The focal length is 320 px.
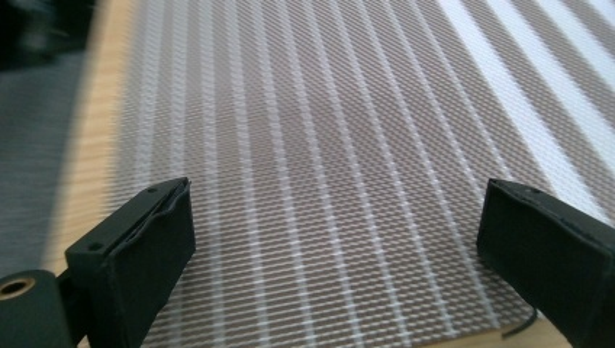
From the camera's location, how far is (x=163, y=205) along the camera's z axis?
0.261ft

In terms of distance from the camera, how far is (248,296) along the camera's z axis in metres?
0.105

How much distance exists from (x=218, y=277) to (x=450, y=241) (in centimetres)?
8.0

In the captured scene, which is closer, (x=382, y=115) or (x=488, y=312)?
(x=488, y=312)

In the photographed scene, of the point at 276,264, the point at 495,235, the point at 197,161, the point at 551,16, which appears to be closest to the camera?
the point at 495,235

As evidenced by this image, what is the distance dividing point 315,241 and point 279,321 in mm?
29

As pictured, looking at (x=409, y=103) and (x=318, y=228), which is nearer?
(x=318, y=228)

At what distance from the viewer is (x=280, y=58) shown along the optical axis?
157 millimetres

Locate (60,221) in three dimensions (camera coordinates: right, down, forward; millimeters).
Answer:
(-98, 19, 124)

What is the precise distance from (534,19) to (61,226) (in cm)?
23.0

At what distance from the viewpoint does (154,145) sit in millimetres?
138

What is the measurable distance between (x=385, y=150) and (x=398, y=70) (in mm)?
45

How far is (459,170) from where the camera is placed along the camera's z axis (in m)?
0.121

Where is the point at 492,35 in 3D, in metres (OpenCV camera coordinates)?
(0.090, -0.067, 0.152)

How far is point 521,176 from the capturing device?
4.62 inches

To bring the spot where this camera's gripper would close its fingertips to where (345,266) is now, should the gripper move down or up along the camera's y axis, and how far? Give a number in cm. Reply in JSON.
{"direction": "down", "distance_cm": 2.4}

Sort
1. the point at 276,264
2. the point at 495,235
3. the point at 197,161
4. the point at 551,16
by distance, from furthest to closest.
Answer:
the point at 551,16
the point at 197,161
the point at 276,264
the point at 495,235

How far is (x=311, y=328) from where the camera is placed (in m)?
0.100

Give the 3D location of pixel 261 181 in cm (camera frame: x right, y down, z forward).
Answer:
(-1.8, 0.3, 12.6)

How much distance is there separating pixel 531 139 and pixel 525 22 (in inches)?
2.80

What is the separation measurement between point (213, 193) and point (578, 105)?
6.04 inches

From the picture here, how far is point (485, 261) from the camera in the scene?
0.099m

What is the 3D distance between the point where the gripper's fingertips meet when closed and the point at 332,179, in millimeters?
12

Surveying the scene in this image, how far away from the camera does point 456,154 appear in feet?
0.406

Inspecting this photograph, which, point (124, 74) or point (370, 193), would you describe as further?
point (124, 74)

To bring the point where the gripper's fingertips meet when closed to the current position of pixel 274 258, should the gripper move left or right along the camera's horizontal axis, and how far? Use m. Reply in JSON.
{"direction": "left", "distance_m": 0.021}

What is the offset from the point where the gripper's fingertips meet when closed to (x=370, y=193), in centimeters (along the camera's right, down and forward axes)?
(1.5, 0.0, 0.6)
